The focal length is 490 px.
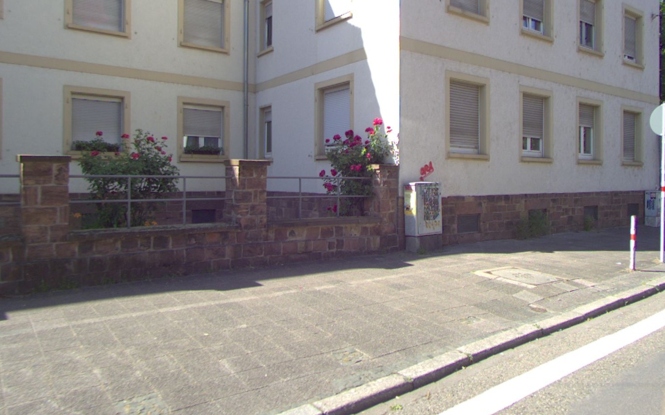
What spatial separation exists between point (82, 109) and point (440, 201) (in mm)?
8682

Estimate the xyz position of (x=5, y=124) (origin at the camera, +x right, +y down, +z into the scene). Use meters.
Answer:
(-7.26, -1.76, 10.57)

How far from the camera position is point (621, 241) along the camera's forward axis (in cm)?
1176

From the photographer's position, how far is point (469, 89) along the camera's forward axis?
11.0m

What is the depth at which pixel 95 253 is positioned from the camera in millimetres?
6331

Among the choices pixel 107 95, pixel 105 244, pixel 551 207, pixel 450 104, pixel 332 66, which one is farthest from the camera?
pixel 551 207

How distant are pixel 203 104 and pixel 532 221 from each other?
9040 millimetres

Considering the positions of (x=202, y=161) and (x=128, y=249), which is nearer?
(x=128, y=249)

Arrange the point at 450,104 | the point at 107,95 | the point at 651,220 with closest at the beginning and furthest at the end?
the point at 450,104 → the point at 107,95 → the point at 651,220

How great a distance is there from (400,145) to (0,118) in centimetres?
872

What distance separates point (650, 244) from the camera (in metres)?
11.4

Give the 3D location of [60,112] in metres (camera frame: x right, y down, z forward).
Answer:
(-6.37, -2.14, 11.19)

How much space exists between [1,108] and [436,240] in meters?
9.76

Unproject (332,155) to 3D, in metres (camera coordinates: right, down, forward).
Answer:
(-0.01, -1.00, 9.63)

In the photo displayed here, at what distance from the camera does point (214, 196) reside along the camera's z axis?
24.4 ft

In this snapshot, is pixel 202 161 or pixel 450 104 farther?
pixel 202 161

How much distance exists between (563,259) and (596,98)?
705 cm

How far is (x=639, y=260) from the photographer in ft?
31.0

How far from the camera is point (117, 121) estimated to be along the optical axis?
12104mm

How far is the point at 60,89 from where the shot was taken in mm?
11160

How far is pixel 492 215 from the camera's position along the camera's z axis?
11269mm

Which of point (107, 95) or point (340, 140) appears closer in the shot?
point (340, 140)

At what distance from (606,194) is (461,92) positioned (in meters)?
6.55
